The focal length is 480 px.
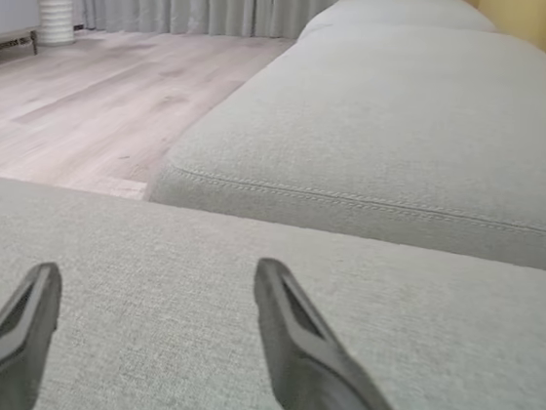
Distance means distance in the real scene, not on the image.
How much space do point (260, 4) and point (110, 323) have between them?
11.532ft

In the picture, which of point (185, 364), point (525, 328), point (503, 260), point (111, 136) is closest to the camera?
point (185, 364)

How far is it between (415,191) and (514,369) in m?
0.274

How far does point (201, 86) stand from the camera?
2.190 m

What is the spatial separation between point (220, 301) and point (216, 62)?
2.548 m

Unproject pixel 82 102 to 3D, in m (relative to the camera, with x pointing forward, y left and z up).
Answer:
(1.876, 0.767, 0.427)

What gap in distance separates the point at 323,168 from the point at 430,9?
146.7 cm

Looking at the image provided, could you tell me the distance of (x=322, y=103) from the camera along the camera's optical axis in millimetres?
626

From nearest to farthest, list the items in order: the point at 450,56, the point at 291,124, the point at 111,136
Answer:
the point at 291,124
the point at 450,56
the point at 111,136

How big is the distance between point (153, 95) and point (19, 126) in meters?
0.610

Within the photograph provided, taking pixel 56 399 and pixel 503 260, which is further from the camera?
pixel 503 260

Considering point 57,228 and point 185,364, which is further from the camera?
point 57,228

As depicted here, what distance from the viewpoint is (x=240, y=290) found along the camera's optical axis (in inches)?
9.59

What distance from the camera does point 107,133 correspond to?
1.568m

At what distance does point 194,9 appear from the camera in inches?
137.30

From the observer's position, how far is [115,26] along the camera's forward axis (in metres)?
3.618

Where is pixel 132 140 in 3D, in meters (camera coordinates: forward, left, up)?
(1.514, 0.449, 0.213)

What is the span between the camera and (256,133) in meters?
0.553

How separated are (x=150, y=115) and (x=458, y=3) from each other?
1190 mm

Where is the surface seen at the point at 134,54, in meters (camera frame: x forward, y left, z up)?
(2.831, 0.821, 0.907)

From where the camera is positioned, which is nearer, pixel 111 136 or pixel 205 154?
pixel 205 154

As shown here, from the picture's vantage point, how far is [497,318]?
0.255 m

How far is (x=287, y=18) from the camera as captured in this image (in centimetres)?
342.6
